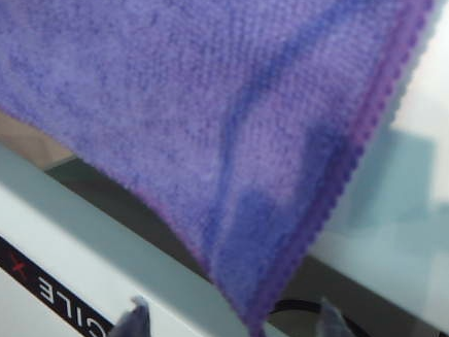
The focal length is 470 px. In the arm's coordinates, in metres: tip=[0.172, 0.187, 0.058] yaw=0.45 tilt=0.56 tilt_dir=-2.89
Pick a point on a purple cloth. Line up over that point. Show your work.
Purple cloth: at (209, 35)
Where the gripper would land: (273, 267)
Offset right in the image ≈ -0.023 m
Offset up in the image ≈ 0.048 m
Image right, in the arm's axes = (cos(yaw), sin(yaw)) = (cos(0.45), sin(0.45)) = (0.900, 0.435)
Image up, in the arm's axes = (-sin(yaw), cos(yaw)) = (-0.435, 0.900)
Move = offset right * image right + offset up * image up = -0.023 * (0.900, 0.435) + 0.048 * (-0.435, 0.900) = (-0.042, 0.033) m
Goal = tip + move = (0.172, 0.187) + (-0.042, 0.033) = (0.130, 0.220) m
Distance to move = sqrt((-0.042)^2 + 0.033^2) = 0.053 m
Lined up to begin with (within 0.02 m)? 0.053 >= 0.02, so no
